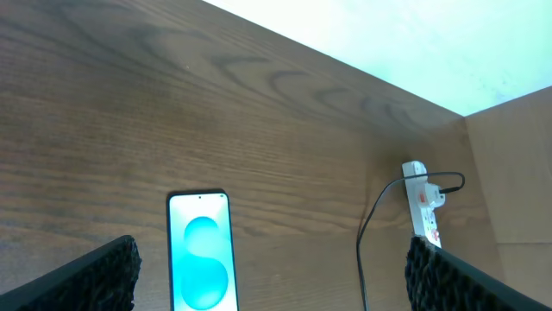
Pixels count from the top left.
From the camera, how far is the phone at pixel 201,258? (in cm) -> 31.9 cm
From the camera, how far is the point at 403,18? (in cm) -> 49.4 cm
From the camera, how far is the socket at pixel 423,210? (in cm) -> 59.2 cm
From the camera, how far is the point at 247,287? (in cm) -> 35.2 cm
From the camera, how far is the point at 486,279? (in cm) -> 6.9 cm
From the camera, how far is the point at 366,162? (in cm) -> 56.1 cm
